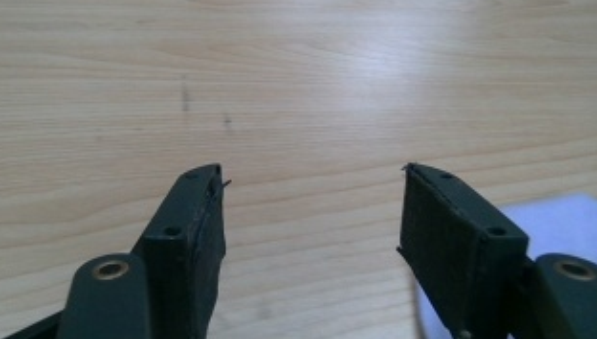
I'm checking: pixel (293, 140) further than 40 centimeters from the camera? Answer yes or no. No
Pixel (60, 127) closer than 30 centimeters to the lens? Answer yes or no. Yes
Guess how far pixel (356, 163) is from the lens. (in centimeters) 21 centimeters
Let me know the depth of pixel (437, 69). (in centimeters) 28 centimeters
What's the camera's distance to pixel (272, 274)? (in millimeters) 169 millimeters
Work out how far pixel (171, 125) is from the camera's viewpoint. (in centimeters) 21 centimeters
